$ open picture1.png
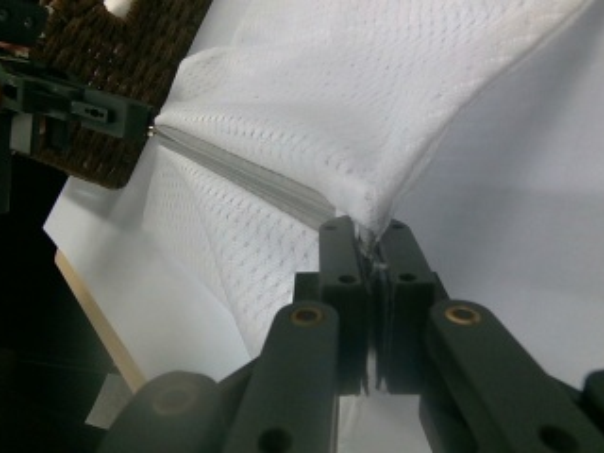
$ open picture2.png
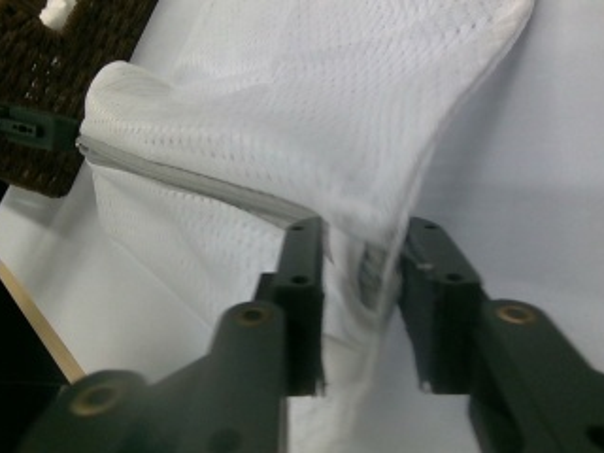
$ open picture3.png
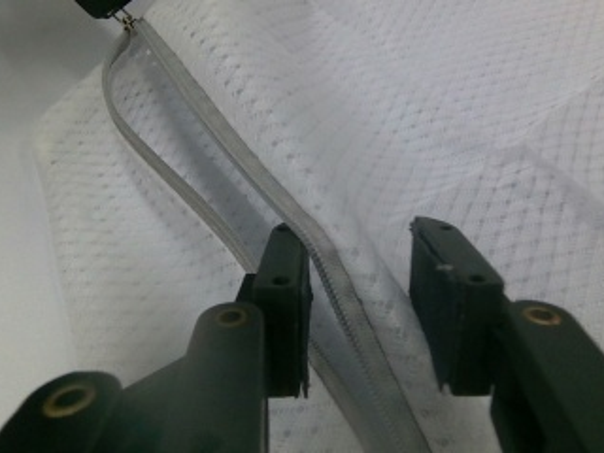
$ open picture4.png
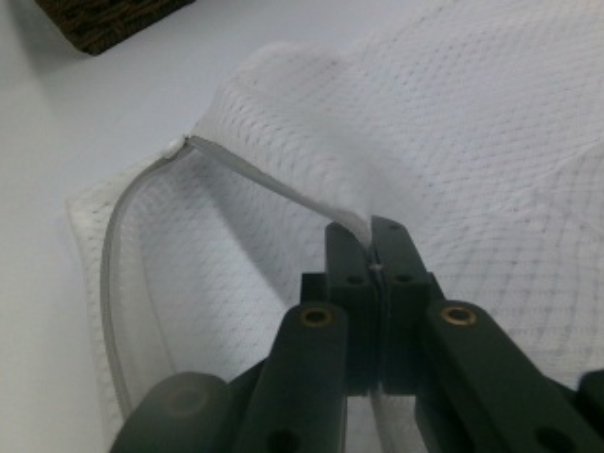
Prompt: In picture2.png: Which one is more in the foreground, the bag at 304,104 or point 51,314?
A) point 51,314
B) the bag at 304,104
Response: B)

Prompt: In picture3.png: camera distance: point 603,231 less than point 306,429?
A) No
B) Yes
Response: A)

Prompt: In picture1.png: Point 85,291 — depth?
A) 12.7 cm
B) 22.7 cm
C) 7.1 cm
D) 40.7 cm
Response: D)

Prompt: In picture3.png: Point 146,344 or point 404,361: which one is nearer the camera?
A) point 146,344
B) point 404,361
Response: B)

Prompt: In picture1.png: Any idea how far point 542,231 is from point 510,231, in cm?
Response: 1.0 cm

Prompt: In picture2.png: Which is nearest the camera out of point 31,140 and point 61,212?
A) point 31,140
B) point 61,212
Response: A)

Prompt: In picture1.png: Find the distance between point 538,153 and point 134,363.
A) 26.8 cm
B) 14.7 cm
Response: A)

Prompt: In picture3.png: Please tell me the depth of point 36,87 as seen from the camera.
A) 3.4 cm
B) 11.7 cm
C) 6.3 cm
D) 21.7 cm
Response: D)

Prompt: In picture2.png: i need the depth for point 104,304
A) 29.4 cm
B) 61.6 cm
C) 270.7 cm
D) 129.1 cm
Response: A)

